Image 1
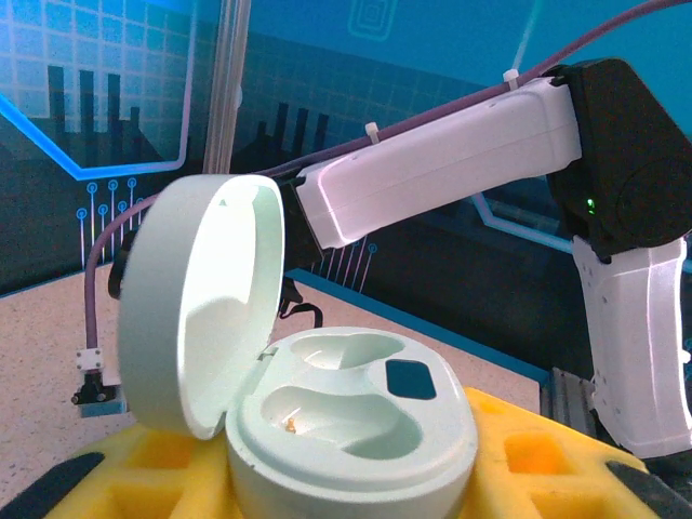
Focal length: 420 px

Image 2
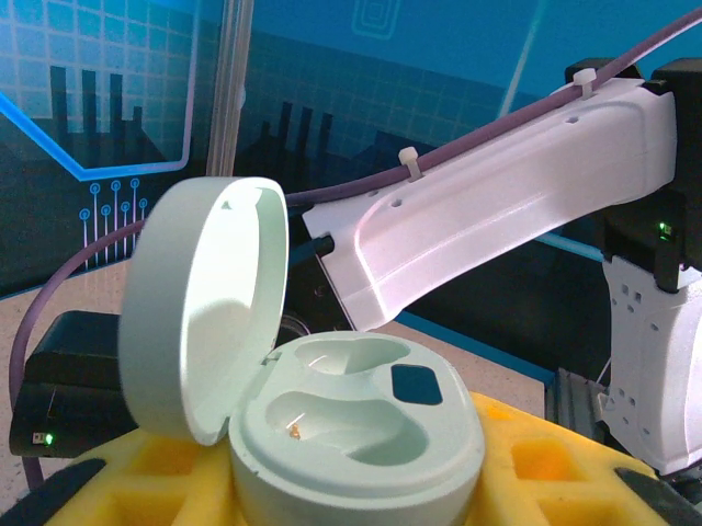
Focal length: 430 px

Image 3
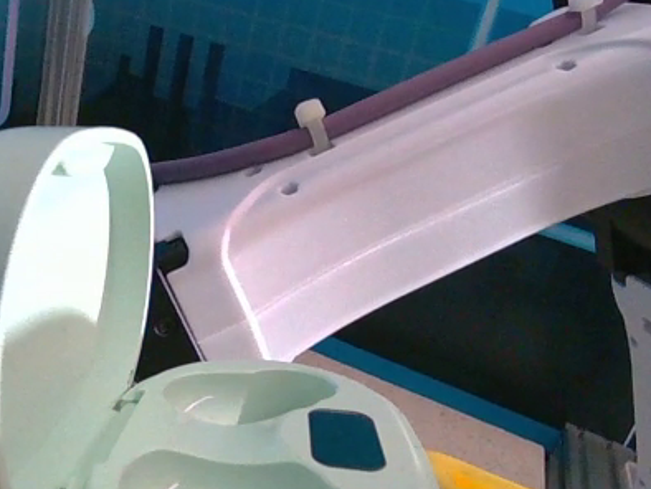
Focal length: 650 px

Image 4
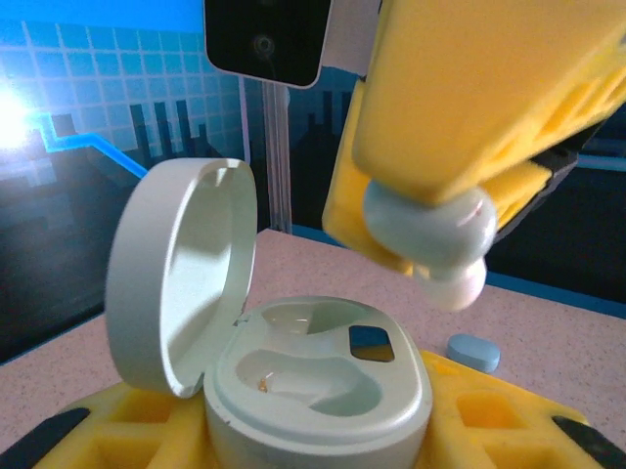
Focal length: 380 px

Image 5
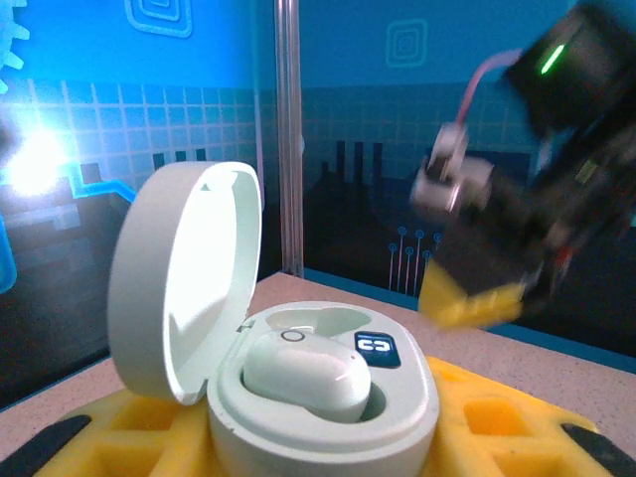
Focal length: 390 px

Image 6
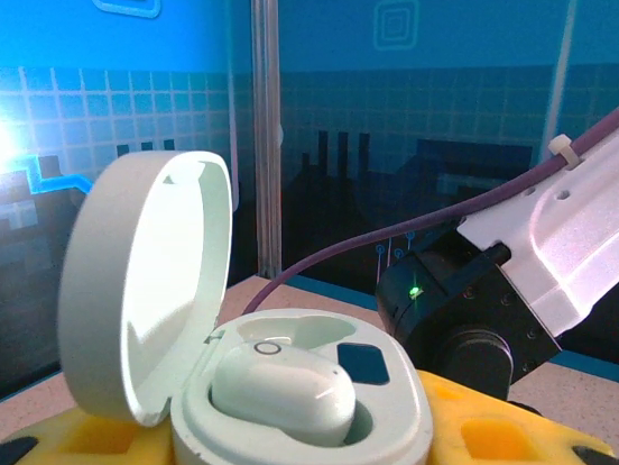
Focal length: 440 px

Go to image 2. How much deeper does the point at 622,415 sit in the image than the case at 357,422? 27.5 centimetres.
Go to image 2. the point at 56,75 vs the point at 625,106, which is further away The point at 56,75.
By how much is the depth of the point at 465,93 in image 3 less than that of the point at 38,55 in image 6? 33.1 centimetres.
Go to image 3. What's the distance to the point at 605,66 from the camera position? 19.6 centimetres.
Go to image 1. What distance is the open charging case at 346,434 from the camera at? 6.8 centimetres.
